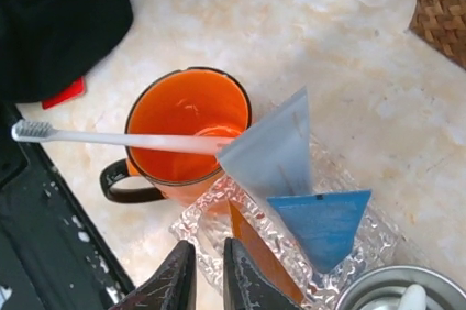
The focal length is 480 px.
**Question:** Which half of the frame is the worse place to drop a tool that must not touch the blue tube at (322, 223), left or right?
**Answer:** right

**Question:** Drawing a vertical divider line midway between the steel cup at (459, 309) and the orange mug at (185, 113), which side of it is the orange mug at (185, 113) on, left or right?
**Answer:** left

**Question:** If you packed items into a bag while scanning the picture left to right, would the white toothbrush at (119, 139) go in after the blue tube at (322, 223)?
**Answer:** no

**Question:** After mirroring the image left-to-right, on which side of the gripper, right or left, would the steel cup at (459, 309) sit?
**Answer:** left

**Question:** If something is placed just right of the white toothbrush at (119, 139) in the picture, is it on the side of the white toothbrush at (119, 139) that faces the grey tube at (273, 152)?
**Answer:** yes

